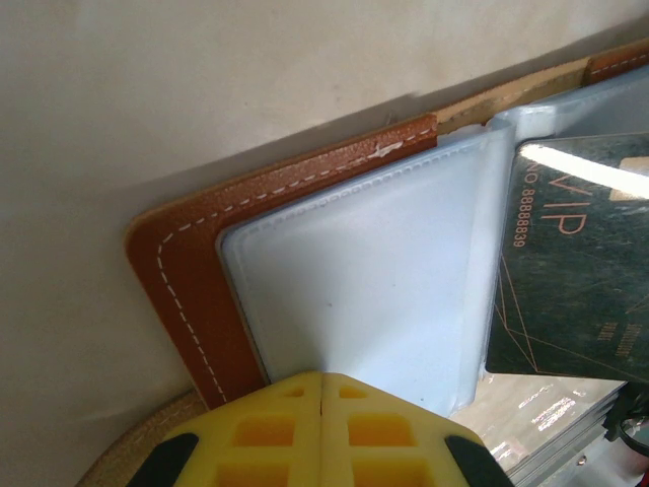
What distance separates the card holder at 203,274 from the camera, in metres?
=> about 0.065 m
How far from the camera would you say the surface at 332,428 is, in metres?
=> about 0.065 m
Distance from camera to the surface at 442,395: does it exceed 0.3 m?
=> no
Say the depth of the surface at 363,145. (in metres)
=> about 0.068 m
